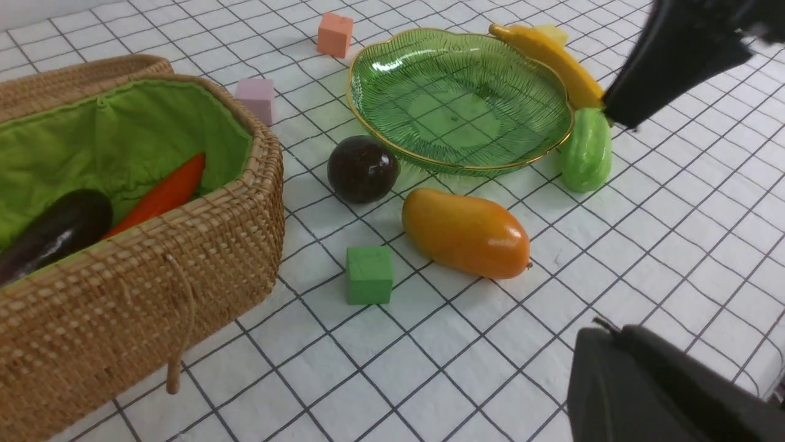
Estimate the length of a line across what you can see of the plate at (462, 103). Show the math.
True size ≈ 24.8 cm
Opposite edges: (347, 89), (573, 117)
Size in pixels = sqrt((573 - 347)^2 + (117 - 89)^2) = 228 px
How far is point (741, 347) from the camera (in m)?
0.474
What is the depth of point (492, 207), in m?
0.476
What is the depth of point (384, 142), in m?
0.550
